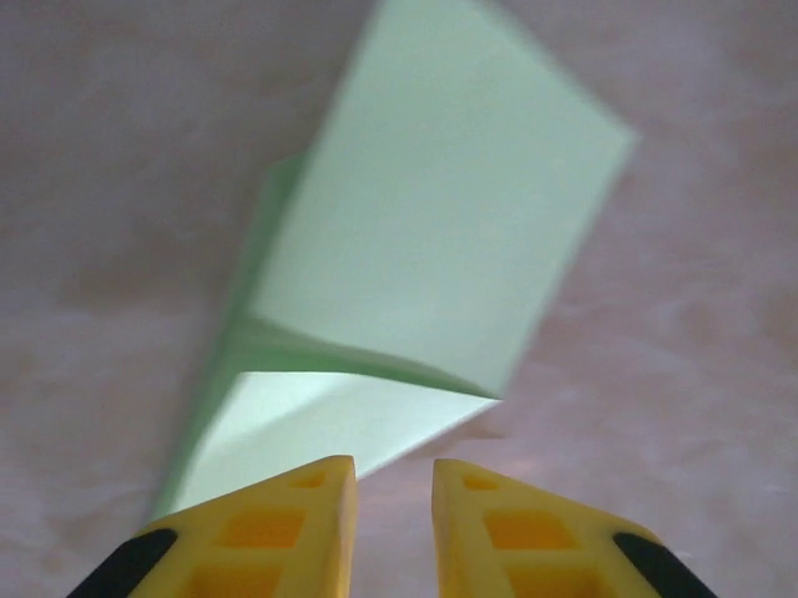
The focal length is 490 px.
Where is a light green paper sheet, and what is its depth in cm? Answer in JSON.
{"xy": [455, 177], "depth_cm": 15.8}
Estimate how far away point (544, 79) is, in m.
0.163
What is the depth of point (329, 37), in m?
0.144
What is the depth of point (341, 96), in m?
0.147
